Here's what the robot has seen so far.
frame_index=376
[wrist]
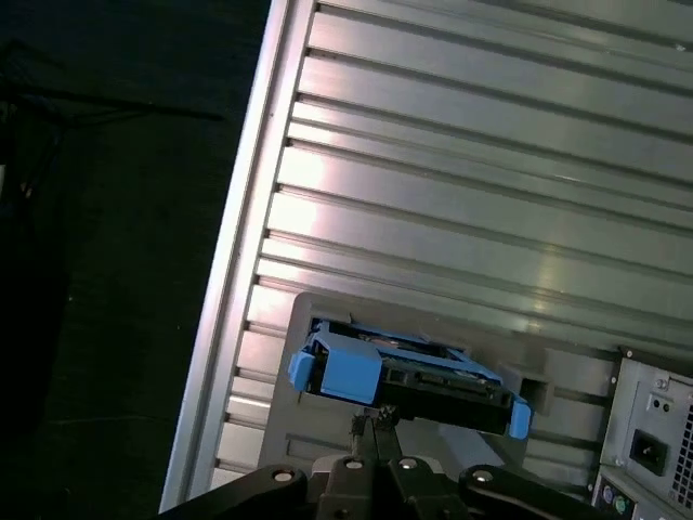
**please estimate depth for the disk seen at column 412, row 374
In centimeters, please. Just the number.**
20.9

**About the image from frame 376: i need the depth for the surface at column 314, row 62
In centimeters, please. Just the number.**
36.2

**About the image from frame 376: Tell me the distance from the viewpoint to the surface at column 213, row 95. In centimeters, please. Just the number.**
114.8

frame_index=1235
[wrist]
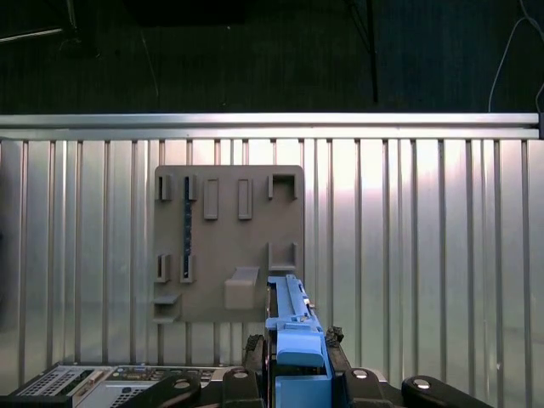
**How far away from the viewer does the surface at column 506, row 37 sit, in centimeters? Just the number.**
131.5

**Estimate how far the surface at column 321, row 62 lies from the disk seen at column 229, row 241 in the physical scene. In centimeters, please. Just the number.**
107.6

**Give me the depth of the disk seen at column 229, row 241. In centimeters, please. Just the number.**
46.0

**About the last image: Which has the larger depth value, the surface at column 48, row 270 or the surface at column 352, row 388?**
surface at column 48, row 270

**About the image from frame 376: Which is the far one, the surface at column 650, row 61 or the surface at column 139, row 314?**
surface at column 139, row 314

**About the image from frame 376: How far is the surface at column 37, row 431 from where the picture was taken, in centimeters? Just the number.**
111.8

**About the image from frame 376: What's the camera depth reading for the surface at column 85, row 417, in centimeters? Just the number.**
112.6

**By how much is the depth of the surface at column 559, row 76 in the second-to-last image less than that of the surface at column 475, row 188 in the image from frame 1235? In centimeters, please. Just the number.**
10.6

